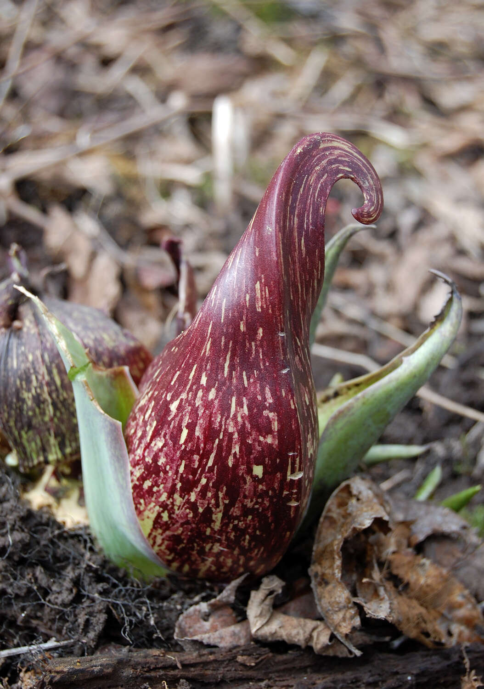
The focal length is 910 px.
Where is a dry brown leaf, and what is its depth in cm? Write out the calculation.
Position in the image: (329, 548)
Opposite edges: (335, 635), (354, 477)
Size in the image = √((354 − 335)² + (635 − 477)²) = 159 px
Physical size ≈ 3.9 cm
Distance from the camera = focal length × physical size / size in the image = 910 × 3.9 / 159 = 22.3 cm
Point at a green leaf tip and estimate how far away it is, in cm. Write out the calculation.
Position in the image: (104, 453)
Opposite edges: (22, 287), (136, 574)
Size in the image = √((136 − 22)² + (574 − 287)²) = 309 px
Physical size ≈ 7.3 cm
Distance from the camera = focal length × physical size / size in the image = 910 × 7.3 / 309 = 21.5 cm
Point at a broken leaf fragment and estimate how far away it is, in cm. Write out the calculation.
Position in the image: (287, 623)
Opposite edges: (250, 599), (346, 656)
Size in the image = √((346 − 250)² + (656 − 599)²) = 112 px
Physical size ≈ 2.7 cm
Distance from the camera = focal length × physical size / size in the image = 910 × 2.7 / 112 = 21.9 cm
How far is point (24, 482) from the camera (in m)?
0.249
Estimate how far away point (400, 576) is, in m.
0.236
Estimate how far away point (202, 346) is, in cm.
19.3
